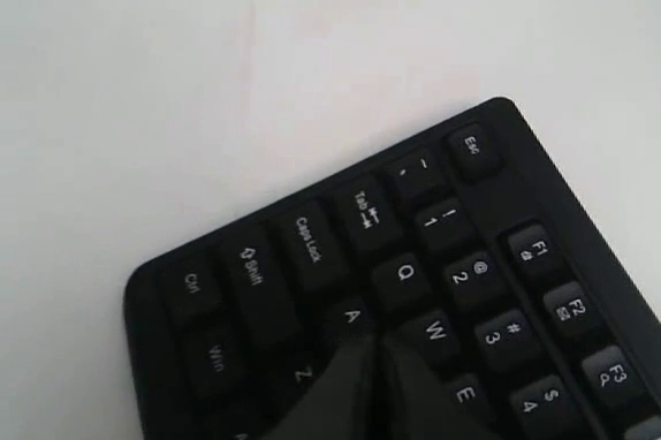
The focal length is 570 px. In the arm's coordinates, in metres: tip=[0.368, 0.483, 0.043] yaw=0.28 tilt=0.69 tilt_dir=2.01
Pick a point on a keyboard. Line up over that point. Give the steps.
Keyboard: pixel (454, 243)
Going straight down, the gripper lands at: (392, 412)
Offset right in the image ~ 0.020 m
Offset up in the image ~ 0.046 m
Image right, in the arm's axes = (cos(yaw), sin(yaw)) = (cos(0.28), sin(0.28)) = (0.961, 0.276)
Image up, in the arm's axes = (-sin(yaw), cos(yaw)) = (-0.276, 0.961)
Move = offset right * image right + offset up * image up = 0.020 * (0.961, 0.276) + 0.046 * (-0.276, 0.961) = (0.007, 0.050) m
New position = tip + move = (0.368, 0.483) + (0.007, 0.050) = (0.375, 0.533) m
Length of the move = sqrt(0.007**2 + 0.050**2) = 0.050 m
Lined up already (within 0.02 m)? 0.050 >= 0.02, so no
